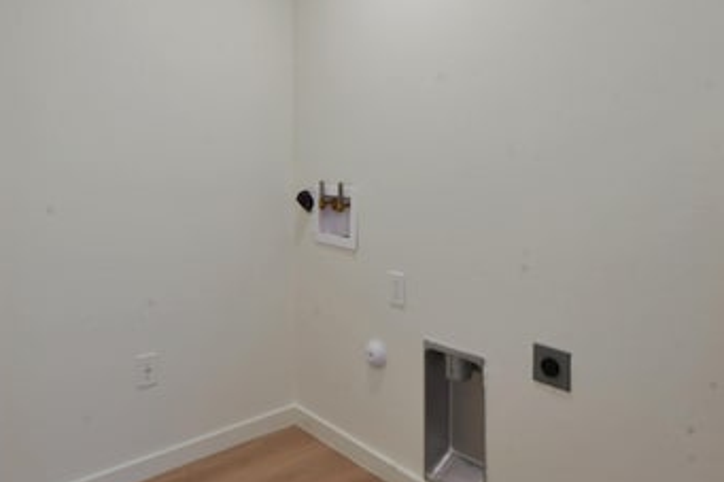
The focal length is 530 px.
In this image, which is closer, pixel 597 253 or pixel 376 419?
pixel 597 253

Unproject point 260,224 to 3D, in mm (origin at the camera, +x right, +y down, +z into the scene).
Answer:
(-499, -93, 2531)

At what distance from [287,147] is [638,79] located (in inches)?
62.4

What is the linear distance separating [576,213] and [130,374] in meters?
1.78

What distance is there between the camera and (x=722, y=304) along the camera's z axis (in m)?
1.41

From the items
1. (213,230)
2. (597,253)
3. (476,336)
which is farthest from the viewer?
(213,230)

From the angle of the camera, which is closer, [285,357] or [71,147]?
[71,147]

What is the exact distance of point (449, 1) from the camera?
6.10 feet

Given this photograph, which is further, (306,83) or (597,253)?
(306,83)

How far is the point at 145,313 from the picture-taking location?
219 cm

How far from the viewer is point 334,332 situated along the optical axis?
8.29ft

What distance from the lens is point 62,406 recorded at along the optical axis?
2.01 metres

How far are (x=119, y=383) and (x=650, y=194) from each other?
1.99 metres

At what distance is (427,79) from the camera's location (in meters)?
1.97

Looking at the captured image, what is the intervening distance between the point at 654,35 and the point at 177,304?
1.97 m

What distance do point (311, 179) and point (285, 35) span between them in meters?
0.73

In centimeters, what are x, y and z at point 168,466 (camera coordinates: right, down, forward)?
(-83, 93, 233)

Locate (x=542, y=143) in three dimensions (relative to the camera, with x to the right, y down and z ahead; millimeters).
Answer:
(557, -316, 1693)

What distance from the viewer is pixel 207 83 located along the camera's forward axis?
2.24m

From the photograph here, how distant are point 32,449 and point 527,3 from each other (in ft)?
7.59

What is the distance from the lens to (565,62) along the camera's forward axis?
1.60 metres

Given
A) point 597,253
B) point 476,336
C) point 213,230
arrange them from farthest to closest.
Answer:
point 213,230
point 476,336
point 597,253

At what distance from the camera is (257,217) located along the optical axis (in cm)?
252
